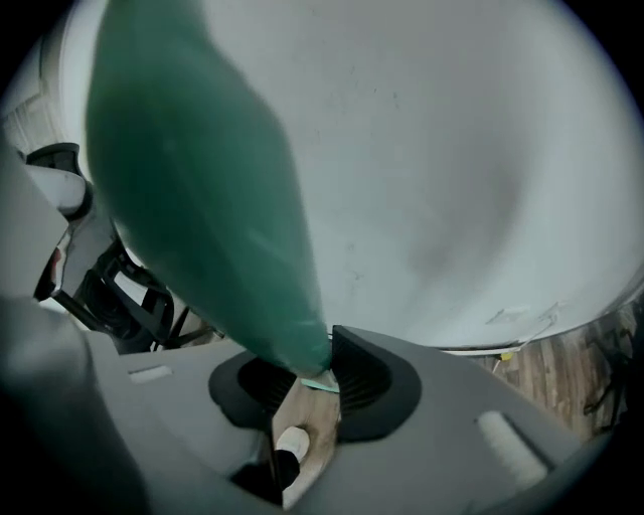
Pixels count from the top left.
From the camera's point of view, is the spot at (331,364) more than 4cm away? Return a boolean. -> true
Tell me the distance between the spot at (366,339) and the spot at (331,364). I need it in cm. Use a full sentence. -> The distance from the spot at (366,339) to the spot at (331,364) is 3.6cm.
How far is the spot at (366,339) from me, looking through this camera, in cm? Use a full sentence. -> The distance between the lens and the spot at (366,339) is 7.7cm.
Along the viewing direction, how far away is the spot at (348,353), in cm? Use a full sentence. -> Looking through the camera, the spot at (348,353) is about 7.6cm away.
